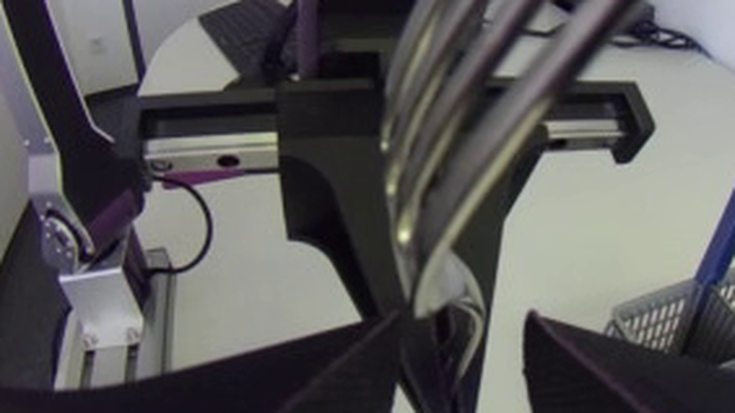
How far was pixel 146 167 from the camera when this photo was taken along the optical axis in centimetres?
15.9

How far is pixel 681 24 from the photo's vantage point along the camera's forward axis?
3.202 ft

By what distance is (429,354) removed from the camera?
13.1 cm

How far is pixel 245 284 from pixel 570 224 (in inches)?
12.84

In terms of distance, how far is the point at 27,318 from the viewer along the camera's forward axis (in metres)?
1.503

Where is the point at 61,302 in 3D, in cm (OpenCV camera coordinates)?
(-90.7, 28.5, 155.5)

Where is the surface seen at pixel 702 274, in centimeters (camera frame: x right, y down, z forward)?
(20.3, 4.4, 32.0)

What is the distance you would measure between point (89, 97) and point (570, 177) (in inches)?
108.17

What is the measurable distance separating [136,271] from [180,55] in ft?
2.337

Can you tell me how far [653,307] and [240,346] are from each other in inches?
12.83

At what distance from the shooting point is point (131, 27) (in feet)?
8.652

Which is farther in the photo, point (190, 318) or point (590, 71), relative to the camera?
point (590, 71)

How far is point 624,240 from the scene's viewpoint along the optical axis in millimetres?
545

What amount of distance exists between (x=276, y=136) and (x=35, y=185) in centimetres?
31.6

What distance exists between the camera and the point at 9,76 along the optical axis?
33.9 centimetres

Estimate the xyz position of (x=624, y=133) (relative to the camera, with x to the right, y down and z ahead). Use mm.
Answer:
(82, -23, 175)

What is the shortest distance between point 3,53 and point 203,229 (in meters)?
0.323

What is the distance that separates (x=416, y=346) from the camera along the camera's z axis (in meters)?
0.131

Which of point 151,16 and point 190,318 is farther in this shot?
point 151,16

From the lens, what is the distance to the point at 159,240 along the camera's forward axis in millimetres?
613

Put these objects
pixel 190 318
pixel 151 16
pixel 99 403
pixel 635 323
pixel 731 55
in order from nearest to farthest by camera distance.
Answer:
pixel 99 403, pixel 635 323, pixel 190 318, pixel 731 55, pixel 151 16

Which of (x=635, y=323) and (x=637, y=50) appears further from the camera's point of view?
(x=637, y=50)

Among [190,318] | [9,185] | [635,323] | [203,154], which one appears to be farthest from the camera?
[9,185]
